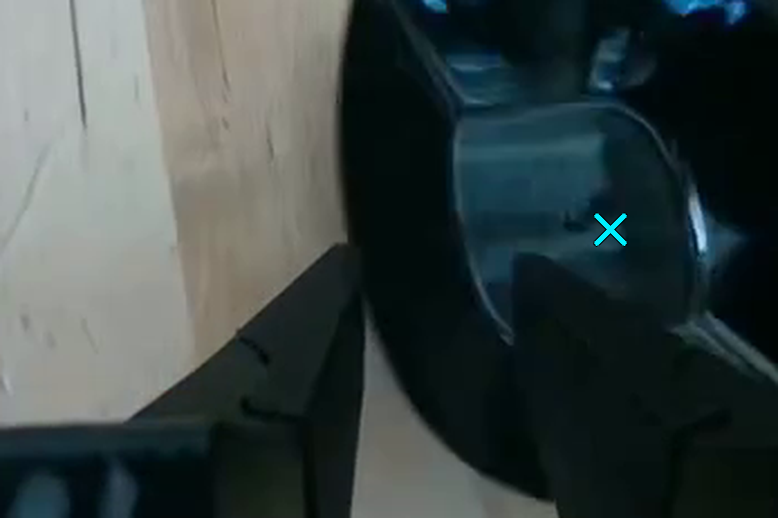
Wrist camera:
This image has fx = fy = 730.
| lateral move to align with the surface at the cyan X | 0.03 metres right |
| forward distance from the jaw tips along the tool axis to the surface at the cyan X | 0.02 metres |
